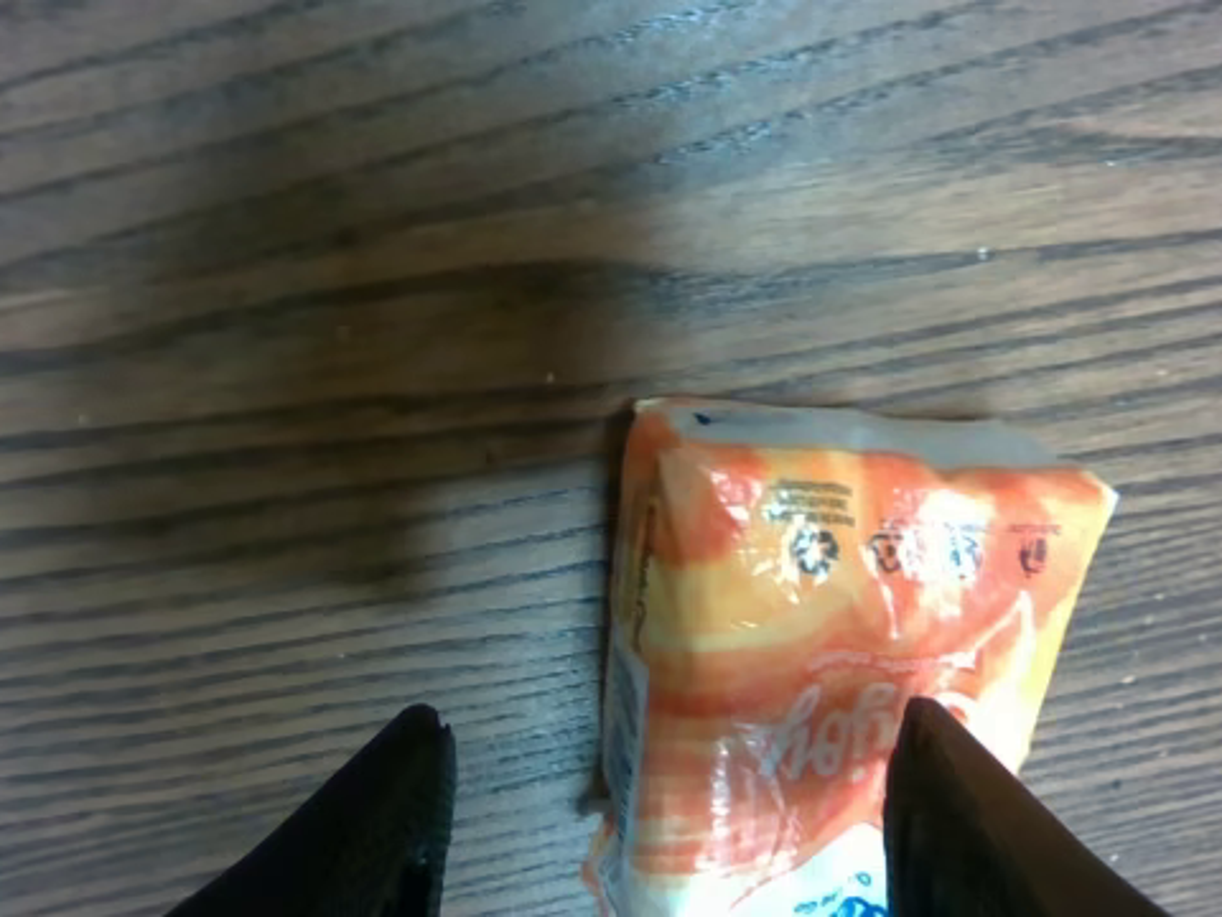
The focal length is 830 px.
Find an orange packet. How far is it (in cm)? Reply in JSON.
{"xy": [856, 548], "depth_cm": 9.0}
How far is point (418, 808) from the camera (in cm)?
8.2
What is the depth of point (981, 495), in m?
0.092
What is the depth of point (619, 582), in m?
0.105
